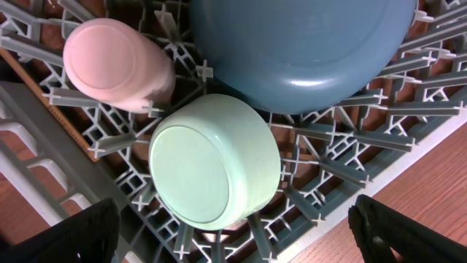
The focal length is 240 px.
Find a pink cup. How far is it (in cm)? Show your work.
Position in the image: (117, 62)
Edges: (104, 102), (134, 30)
Apparent span = √((134 - 104)² + (102 - 30)²) = 78 px
True span ≈ 5.6 cm
Distance = focal length · true span / apparent span = 240 · 5.6 / 78 = 17.2 cm
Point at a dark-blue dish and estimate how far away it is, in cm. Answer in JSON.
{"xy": [298, 44], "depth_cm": 18.5}
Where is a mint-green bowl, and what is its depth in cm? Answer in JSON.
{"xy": [215, 168], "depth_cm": 17.1}
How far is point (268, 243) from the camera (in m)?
0.24
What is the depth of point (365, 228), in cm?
8.6
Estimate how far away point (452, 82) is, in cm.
25.5
